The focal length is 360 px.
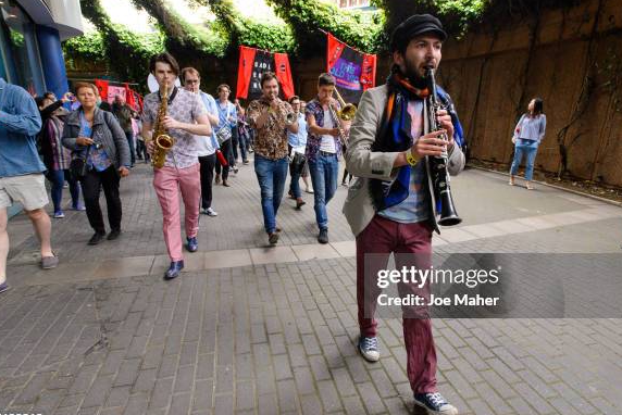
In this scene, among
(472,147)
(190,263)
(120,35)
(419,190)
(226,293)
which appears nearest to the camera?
(419,190)

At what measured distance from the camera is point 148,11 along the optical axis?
55.3 ft

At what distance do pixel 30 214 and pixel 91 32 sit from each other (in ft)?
56.7

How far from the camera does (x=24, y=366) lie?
2453 millimetres

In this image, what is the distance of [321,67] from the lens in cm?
1790

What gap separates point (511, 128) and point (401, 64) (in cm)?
1018

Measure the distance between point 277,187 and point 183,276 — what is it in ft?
5.56

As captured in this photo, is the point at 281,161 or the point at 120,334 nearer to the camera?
the point at 120,334

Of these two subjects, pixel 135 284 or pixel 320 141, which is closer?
pixel 135 284

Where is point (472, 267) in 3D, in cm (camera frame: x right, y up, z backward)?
(190, -71, -424)

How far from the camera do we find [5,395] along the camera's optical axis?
2.20 m

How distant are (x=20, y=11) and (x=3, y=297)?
8.30 m

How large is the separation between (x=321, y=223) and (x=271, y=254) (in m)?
0.89

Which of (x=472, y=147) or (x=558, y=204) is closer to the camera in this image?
(x=558, y=204)

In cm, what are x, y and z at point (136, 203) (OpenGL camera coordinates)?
(-344, 7, -699)

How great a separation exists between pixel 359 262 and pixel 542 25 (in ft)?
33.9

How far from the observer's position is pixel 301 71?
1881 centimetres

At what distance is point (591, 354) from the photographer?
8.91 ft

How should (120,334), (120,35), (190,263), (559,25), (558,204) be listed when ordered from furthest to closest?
1. (120,35)
2. (559,25)
3. (558,204)
4. (190,263)
5. (120,334)

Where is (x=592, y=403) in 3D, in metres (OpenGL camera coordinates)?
(1.74, -1.22, -2.24)

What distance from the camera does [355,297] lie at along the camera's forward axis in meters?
3.47

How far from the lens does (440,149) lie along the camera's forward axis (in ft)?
5.67

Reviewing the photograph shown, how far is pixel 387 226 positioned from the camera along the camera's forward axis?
212 cm
